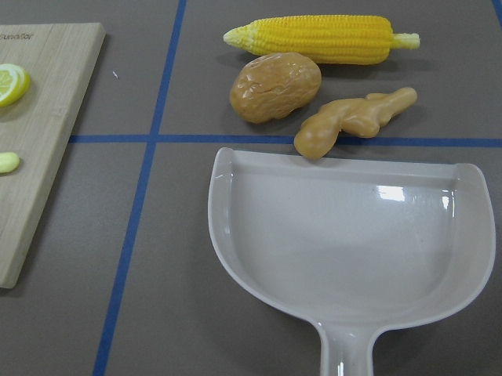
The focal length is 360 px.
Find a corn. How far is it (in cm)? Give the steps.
Location: (328, 38)
Endpoints: (223, 35), (419, 41)
Span in the image = sqrt((419 - 223)^2 + (41 - 35)^2) = 196 px
True span ≈ 21.1 cm
Distance = focal length * true span / span in the image = 360 * 21.1 / 196 = 38.8 cm
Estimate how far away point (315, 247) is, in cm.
32.1
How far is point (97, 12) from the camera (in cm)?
49.2
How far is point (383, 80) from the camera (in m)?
0.401
